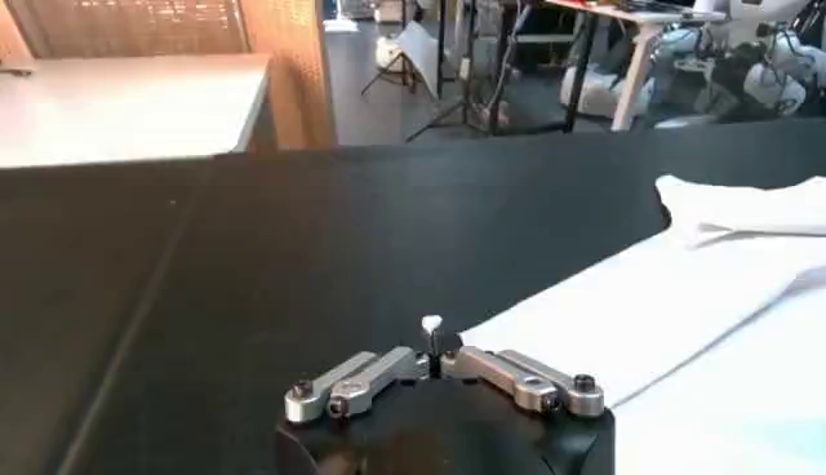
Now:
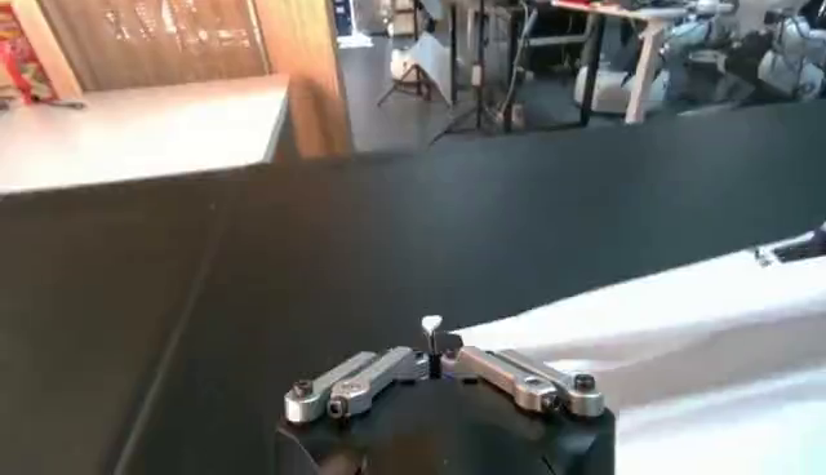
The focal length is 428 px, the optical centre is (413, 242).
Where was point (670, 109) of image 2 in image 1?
[653, 115]
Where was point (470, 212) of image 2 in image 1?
[469, 224]
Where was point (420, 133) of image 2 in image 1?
[403, 125]
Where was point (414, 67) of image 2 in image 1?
[401, 56]
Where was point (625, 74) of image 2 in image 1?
[614, 77]
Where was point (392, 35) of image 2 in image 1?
[379, 21]
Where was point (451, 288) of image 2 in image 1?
[449, 317]
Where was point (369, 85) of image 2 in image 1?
[353, 72]
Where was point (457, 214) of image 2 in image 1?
[455, 226]
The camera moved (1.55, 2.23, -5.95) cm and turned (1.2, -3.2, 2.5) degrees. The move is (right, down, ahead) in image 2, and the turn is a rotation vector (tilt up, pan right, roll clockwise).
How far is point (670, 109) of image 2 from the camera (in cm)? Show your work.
Same point in image 1: (653, 115)
Lens distortion: small
Without the rotation = (653, 115) rotated by (-1.2, 3.2, -2.5) degrees = (678, 110)
Shift in x = 678 − 670 = 8 px, too small to triangulate
Estimated depth ≈ 286.1 cm
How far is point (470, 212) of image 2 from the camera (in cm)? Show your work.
Same point in image 1: (469, 224)
Lens distortion: small
Without the rotation = (469, 224) rotated by (-1.2, 3.2, -2.5) degrees = (493, 230)
Shift in x = 493 − 470 = 23 px
Pixels from centre = 493 − 413 = 80 px
Depth = (focal length × move right − pixels from centre × move ahead) / shift = (428 × 1.55 − 80 × (-5.95)) / 23 = (663.4 − (-476)) / 23 = 1139.4 / 23 = 49.5 cm
